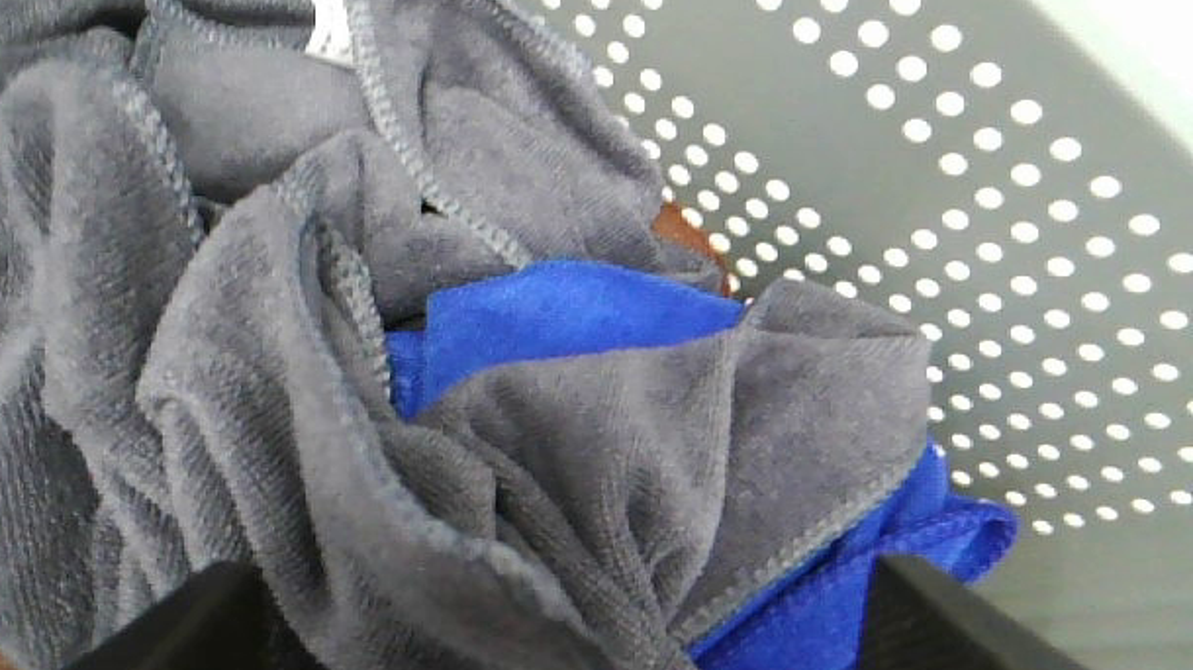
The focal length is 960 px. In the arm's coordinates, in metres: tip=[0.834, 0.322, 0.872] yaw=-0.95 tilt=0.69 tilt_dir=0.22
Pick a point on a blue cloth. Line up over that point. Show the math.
Blue cloth: pixel (782, 657)
Spot straight below the gripper: (530, 629)
Gap right in the picture: about 0.075 m
Gap up in the picture: about -0.003 m
Picture right, in the arm's axes = (cos(yaw), sin(yaw)) = (cos(-0.95), sin(-0.95)) = (0.582, -0.813)
Picture up, in the arm's axes = (-sin(yaw), cos(yaw)) = (0.813, 0.582)
Move = gap right * picture right + gap up * picture up = 0.075 * (0.582, -0.813) + (-0.003) * (0.813, 0.582) = (0.041, -0.063) m
Target = tip + move = (0.834, 0.322) + (0.041, -0.063) = (0.875, 0.259) m
Distance to move = sqrt(0.041^2 + (-0.063)^2) = 0.075 m
Lined up before moving (within 0.02 m)? 0.075 >= 0.02, so no
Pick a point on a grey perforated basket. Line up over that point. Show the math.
Grey perforated basket: pixel (882, 132)
Spot straight below the gripper: (530, 629)
Gap right in the picture: about 0.083 m
Gap up in the picture: about 0.104 m
Picture right, in the arm's axes = (cos(yaw), sin(yaw)) = (cos(-0.95), sin(-0.95)) = (0.582, -0.813)
Picture up, in the arm's axes = (-sin(yaw), cos(yaw)) = (0.813, 0.582)
Move = gap right * picture right + gap up * picture up = 0.083 * (0.582, -0.813) + 0.104 * (0.813, 0.582) = (0.133, -0.007) m
Target = tip + move = (0.834, 0.322) + (0.133, -0.007) = (0.967, 0.315) m
Distance to move = sqrt(0.133^2 + (-0.007)^2) = 0.133 m
Lined up before moving (within 0.02 m)? 0.133 >= 0.02, so no
